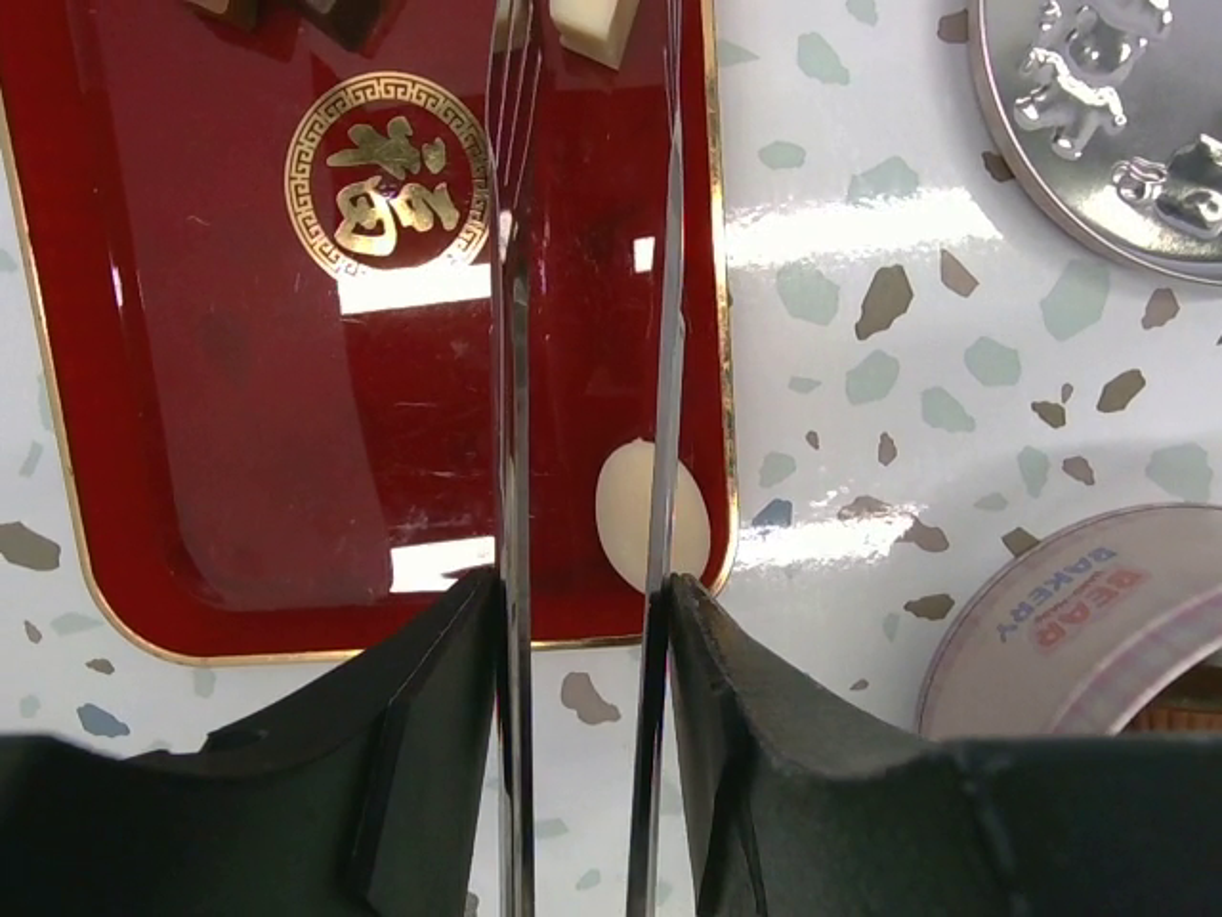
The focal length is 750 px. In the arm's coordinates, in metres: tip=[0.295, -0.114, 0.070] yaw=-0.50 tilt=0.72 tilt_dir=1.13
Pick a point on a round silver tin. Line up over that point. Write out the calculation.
Round silver tin: at (1100, 90)
Spot straight below the gripper: (596, 543)
Gap right in the image ~ 0.123 m
Gap up in the image ~ 0.112 m
Image right, in the arm's axes = (cos(yaw), sin(yaw)) = (cos(-0.50), sin(-0.50)) = (0.878, -0.479)
Image up, in the arm's axes = (-sin(yaw), cos(yaw)) = (0.479, 0.878)
Move = gap right * image right + gap up * image up = 0.123 * (0.878, -0.479) + 0.112 * (0.479, 0.878) = (0.162, 0.039) m
Target = tip + move = (0.295, -0.114) + (0.162, 0.039) = (0.457, -0.075) m
Distance to move = sqrt(0.162**2 + 0.039**2) = 0.167 m
Already lined up (within 0.02 m)? 0.167 >= 0.02, so no
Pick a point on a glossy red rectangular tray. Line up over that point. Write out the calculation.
Glossy red rectangular tray: at (256, 209)
Spot straight below the gripper: (596, 543)
Gap right in the image ~ -0.089 m
Gap up in the image ~ 0.084 m
Image right, in the arm's axes = (cos(yaw), sin(yaw)) = (cos(-0.50), sin(-0.50)) = (0.878, -0.479)
Image up, in the arm's axes = (-sin(yaw), cos(yaw)) = (0.479, 0.878)
Move = gap right * image right + gap up * image up = -0.089 * (0.878, -0.479) + 0.084 * (0.479, 0.878) = (-0.038, 0.116) m
Target = tip + move = (0.295, -0.114) + (-0.038, 0.116) = (0.257, 0.002) m
Distance to move = sqrt((-0.038)**2 + 0.116**2) = 0.122 m
Already lined up (within 0.02 m)? 0.122 >= 0.02, so no
